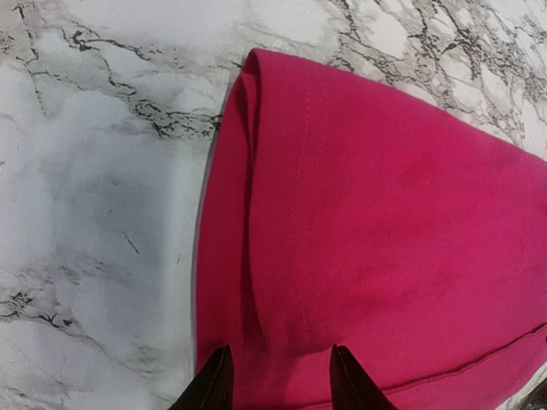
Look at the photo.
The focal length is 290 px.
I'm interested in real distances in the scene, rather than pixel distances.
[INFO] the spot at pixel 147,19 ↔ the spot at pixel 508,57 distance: 21.0 cm
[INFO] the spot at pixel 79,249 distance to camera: 8.2 cm
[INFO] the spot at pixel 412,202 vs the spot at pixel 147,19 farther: The spot at pixel 412,202
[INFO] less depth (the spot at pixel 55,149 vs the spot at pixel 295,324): The spot at pixel 55,149
